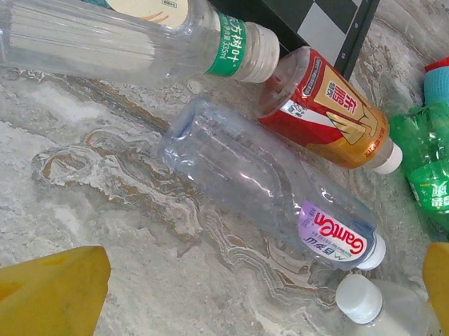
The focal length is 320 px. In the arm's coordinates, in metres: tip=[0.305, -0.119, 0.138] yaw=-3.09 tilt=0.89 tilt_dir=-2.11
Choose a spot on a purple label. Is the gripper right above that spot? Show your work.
Purple label: pixel (326, 236)
Where the gripper would land: (151, 243)
Error right in the image ≈ 0.097 m
Error up in the image ≈ 0.003 m
Image right, in the arm's axes = (cos(yaw), sin(yaw)) = (cos(-3.09), sin(-3.09)) = (-0.999, -0.052)
Image up, in the arm's axes = (-sin(yaw), cos(yaw)) = (0.052, -0.999)
Move = error right × image right + error up × image up = 0.097 × (-0.999, -0.052) + 0.003 × (0.052, -0.999) = (-0.097, -0.008) m
New position = tip + move = (0.305, -0.119) + (-0.097, -0.008) = (0.208, -0.127) m
Distance to move = √((-0.097)² + (-0.008)²) = 0.097 m
Lined up (within 0.02 m)? 0.097 ≥ 0.02, so no
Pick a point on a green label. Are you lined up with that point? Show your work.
Green label: pixel (234, 36)
Where the gripper would land: (151, 243)
Error right in the image ≈ 0.026 m
Error up in the image ≈ 0.124 m
Image right, in the arm's axes = (cos(yaw), sin(yaw)) = (cos(-3.09), sin(-3.09)) = (-0.999, -0.052)
Image up, in the arm's axes = (-sin(yaw), cos(yaw)) = (0.052, -0.999)
Move = error right × image right + error up × image up = 0.026 × (-0.999, -0.052) + 0.124 × (0.052, -0.999) = (-0.020, -0.125) m
New position = tip + move = (0.305, -0.119) + (-0.020, -0.125) = (0.285, -0.244) m
Distance to move = √((-0.020)² + (-0.125)²) = 0.127 m
Lined up (within 0.02 m)? 0.127 ≥ 0.02, so no
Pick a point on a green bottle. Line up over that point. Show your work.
Green bottle: pixel (436, 163)
Where the gripper would land: (151, 243)
Error right in the image ≈ 0.249 m
Error up in the image ≈ 0.067 m
Image right, in the arm's axes = (cos(yaw), sin(yaw)) = (cos(-3.09), sin(-3.09)) = (-0.999, -0.052)
Image up, in the arm's axes = (-sin(yaw), cos(yaw)) = (0.052, -0.999)
Move = error right × image right + error up × image up = 0.249 × (-0.999, -0.052) + 0.067 × (0.052, -0.999) = (-0.245, -0.080) m
New position = tip + move = (0.305, -0.119) + (-0.245, -0.080) = (0.060, -0.199) m
Distance to move = √((-0.245)² + (-0.080)²) = 0.258 m
Lined up before the move (within 0.02 m)? 0.258 ≥ 0.02, so no
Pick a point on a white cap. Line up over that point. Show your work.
White cap: pixel (358, 296)
Where the gripper would land: (151, 243)
Error right in the image ≈ 0.137 m
Error up in the image ≈ -0.039 m
Image right, in the arm's axes = (cos(yaw), sin(yaw)) = (cos(-3.09), sin(-3.09)) = (-0.999, -0.052)
Image up, in the arm's axes = (-sin(yaw), cos(yaw)) = (0.052, -0.999)
Move = error right × image right + error up × image up = 0.137 × (-0.999, -0.052) + (-0.039) × (0.052, -0.999) = (-0.139, 0.032) m
New position = tip + move = (0.305, -0.119) + (-0.139, 0.032) = (0.166, -0.087) m
Distance to move = √((-0.139)² + 0.032²) = 0.143 m
Lined up before the move (within 0.02 m)? 0.143 ≥ 0.02, so no
